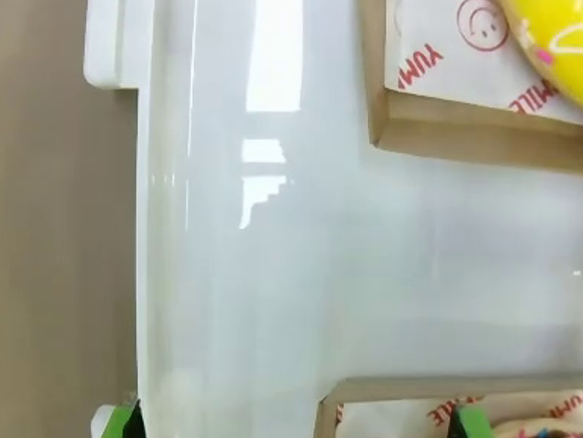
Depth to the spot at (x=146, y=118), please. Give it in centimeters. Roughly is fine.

Maybe 15 cm.

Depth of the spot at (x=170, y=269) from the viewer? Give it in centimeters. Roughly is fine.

Maybe 17 cm.

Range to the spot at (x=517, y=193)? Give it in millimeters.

Around 168 mm.

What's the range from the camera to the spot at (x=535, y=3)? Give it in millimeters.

The depth is 134 mm.

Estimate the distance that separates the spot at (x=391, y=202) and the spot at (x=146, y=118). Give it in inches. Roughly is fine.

I get 3 in.

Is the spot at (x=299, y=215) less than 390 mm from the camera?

Yes

